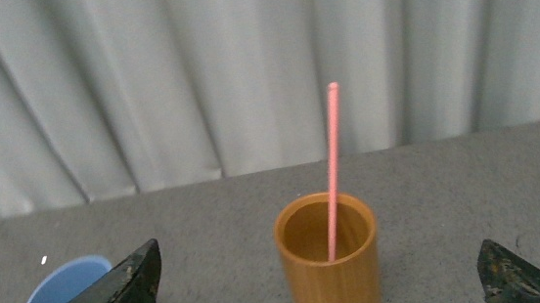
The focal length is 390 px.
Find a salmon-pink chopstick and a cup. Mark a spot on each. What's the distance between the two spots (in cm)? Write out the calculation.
Salmon-pink chopstick: at (333, 88), depth ≈ 31.6 cm
Cup: at (335, 293), depth ≈ 29.8 cm
Gap across the image ≈ 16.1 cm
Depth gap = 31.6 - 29.8 = 1.8 cm
Total distance = √(gap across the image² + depth gap²) = √(16.1² + 1.8²) = 16.2 cm
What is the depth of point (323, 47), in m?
0.560
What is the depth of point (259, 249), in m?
0.479
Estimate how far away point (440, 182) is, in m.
0.521
